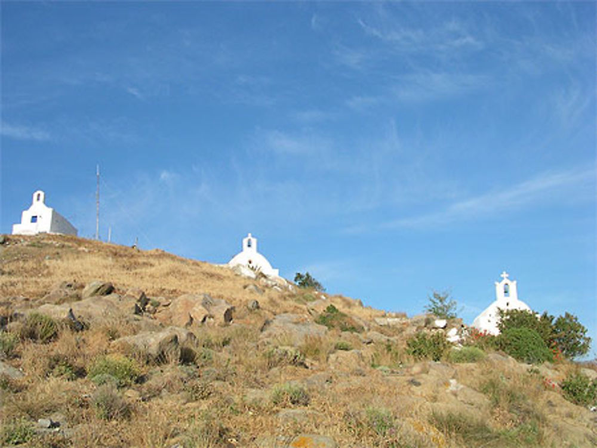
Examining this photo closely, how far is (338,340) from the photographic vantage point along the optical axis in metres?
15.4

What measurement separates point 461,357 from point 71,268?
20.8 meters

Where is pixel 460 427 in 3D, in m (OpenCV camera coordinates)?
(2.52, 3.17, 8.02)

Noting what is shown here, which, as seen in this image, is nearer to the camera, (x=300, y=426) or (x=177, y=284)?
(x=300, y=426)

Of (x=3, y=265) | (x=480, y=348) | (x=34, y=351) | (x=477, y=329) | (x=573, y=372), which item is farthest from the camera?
(x=3, y=265)

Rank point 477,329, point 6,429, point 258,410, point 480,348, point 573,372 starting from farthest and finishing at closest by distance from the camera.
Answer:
point 477,329 > point 480,348 > point 573,372 > point 258,410 > point 6,429

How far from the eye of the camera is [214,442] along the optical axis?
6547 mm

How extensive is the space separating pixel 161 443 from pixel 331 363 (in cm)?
666

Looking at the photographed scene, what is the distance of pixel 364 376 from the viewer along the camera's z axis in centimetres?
1116

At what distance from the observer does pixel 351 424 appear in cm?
740

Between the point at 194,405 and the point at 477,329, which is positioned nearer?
the point at 194,405

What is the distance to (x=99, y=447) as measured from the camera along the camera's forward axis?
6238 millimetres

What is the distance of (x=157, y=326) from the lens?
13602 millimetres

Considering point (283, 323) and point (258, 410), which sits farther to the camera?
point (283, 323)

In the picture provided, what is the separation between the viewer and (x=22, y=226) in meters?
43.7

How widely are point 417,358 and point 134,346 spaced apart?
24.2 feet

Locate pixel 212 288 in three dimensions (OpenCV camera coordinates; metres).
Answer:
(-4.32, 3.25, 26.00)

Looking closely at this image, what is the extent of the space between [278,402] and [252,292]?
1867 cm

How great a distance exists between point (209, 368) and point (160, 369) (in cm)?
93

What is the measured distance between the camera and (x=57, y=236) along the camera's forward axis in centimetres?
4062

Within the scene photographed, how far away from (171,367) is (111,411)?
2.60 meters

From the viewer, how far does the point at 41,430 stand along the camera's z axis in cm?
655

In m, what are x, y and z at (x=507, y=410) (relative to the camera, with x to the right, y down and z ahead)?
(3.83, 3.42, 9.46)
